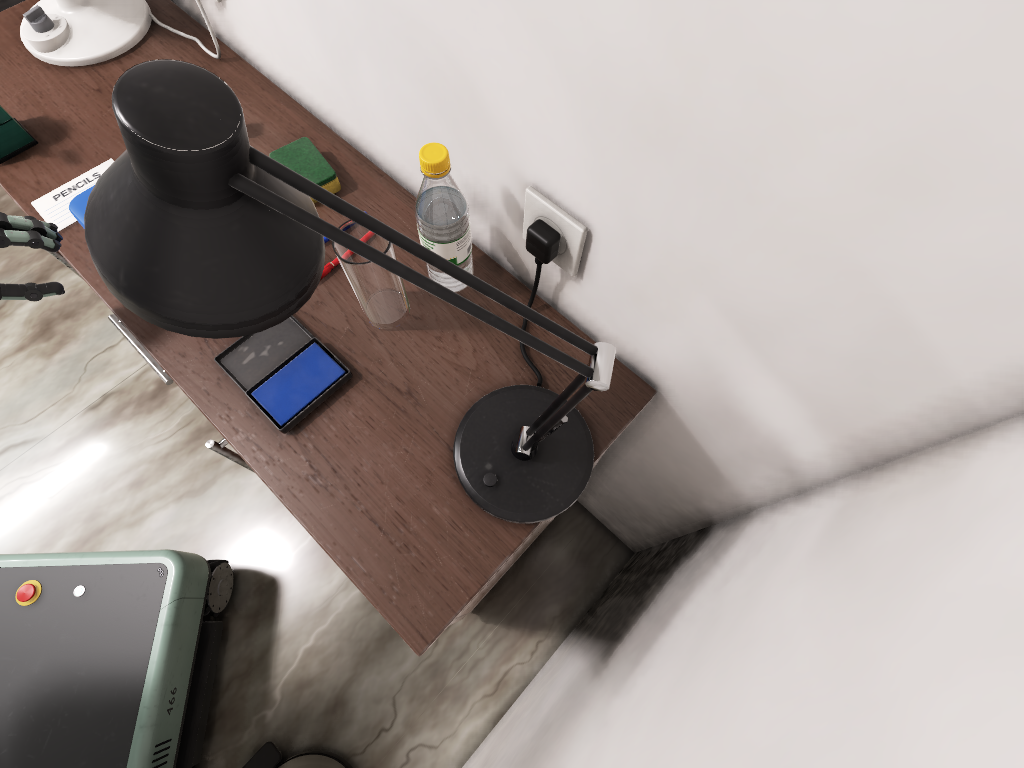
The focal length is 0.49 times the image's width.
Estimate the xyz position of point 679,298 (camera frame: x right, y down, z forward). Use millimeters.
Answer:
(168, -86, 518)

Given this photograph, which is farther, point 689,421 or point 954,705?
point 689,421

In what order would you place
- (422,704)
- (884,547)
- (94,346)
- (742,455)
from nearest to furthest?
(884,547), (742,455), (422,704), (94,346)

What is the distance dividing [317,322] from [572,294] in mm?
342

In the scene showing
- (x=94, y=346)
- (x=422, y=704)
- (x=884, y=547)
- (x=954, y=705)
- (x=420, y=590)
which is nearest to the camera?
(x=954, y=705)

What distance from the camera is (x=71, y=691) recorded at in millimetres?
967

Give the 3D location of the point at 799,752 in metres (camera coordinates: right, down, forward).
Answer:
(0.161, 0.207, 0.290)

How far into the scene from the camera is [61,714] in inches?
37.50

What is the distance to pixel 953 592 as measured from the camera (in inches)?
11.06

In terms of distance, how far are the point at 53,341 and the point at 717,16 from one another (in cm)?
192.1

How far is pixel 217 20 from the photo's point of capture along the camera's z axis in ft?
2.848

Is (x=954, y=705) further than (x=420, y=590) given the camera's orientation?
No

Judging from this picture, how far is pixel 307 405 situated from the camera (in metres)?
0.637

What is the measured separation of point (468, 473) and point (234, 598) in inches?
39.95

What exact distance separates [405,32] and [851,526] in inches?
24.99

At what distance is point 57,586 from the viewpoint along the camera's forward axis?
3.399 ft

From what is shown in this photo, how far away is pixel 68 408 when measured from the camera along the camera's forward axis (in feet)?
4.762

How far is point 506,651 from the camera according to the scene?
1.243 m

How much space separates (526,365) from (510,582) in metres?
0.816

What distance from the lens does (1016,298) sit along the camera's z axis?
303mm

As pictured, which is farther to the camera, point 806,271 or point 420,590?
point 420,590

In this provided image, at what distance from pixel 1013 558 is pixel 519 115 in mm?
489

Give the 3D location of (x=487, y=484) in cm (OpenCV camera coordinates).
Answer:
(-2.8, 11.5, 59.2)
